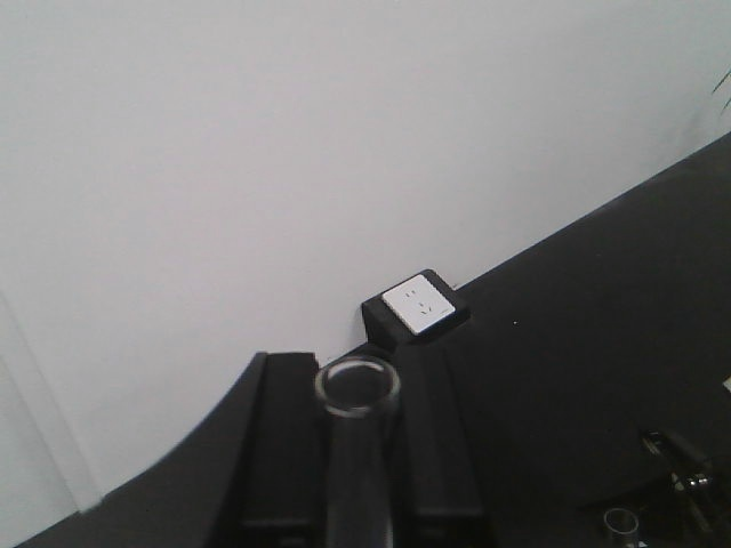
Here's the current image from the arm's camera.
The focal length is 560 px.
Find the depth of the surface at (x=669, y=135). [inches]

It's about 51.7 in away.

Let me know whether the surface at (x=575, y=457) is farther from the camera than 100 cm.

no

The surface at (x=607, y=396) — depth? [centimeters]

Its depth is about 67.4 cm.

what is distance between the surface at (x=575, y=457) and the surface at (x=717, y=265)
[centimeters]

Roughly 48.8 cm in a straight line.

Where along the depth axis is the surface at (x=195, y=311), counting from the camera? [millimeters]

Approximately 724 mm.

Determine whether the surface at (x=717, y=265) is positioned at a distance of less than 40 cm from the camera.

no

